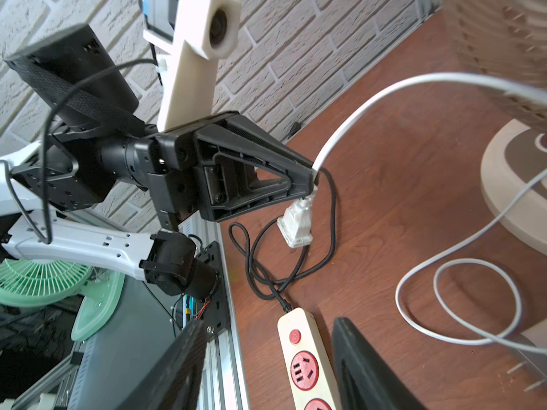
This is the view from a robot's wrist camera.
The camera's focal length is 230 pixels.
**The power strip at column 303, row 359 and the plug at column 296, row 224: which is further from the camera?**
the power strip

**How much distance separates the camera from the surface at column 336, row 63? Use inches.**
~23 inches

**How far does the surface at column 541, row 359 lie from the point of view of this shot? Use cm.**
~19 centimetres

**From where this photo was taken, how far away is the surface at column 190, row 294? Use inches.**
~17 inches

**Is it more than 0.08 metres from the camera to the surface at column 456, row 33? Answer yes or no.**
yes

